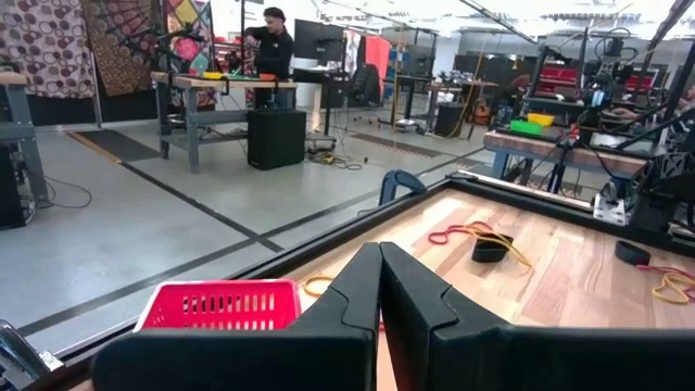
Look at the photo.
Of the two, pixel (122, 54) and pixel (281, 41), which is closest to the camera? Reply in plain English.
Pixel (281, 41) is in front.

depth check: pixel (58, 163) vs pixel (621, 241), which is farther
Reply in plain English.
Pixel (58, 163) is the farther one.

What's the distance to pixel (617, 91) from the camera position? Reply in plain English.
1.38 m, roughly.

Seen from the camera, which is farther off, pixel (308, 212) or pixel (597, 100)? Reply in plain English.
Pixel (308, 212) is more distant.

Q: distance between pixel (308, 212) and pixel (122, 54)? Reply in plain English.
approx 3.24 m

